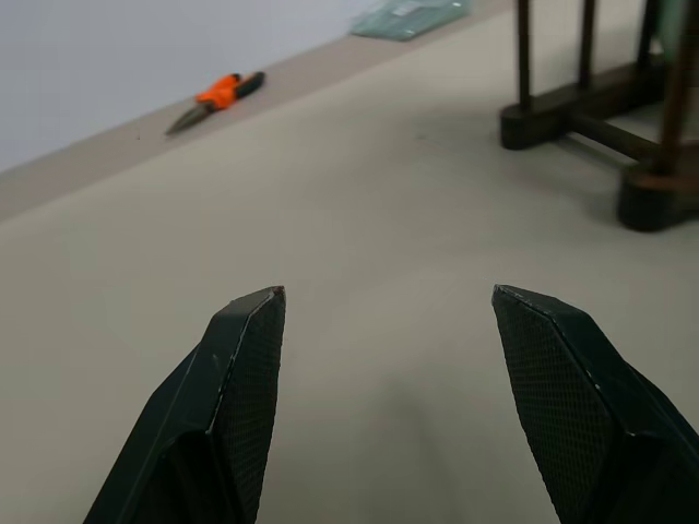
pixel <673, 79> camera range: 150 millimetres
pixel <262, 454> camera range: 76 millimetres
pixel <211, 110> camera range: 479 millimetres
pixel <187, 366> camera range: 68 millimetres
pixel <211, 383> camera range: 64 millimetres
pixel <387, 416> camera range: 108 millimetres
range to pixel <588, 97>: 233 millimetres
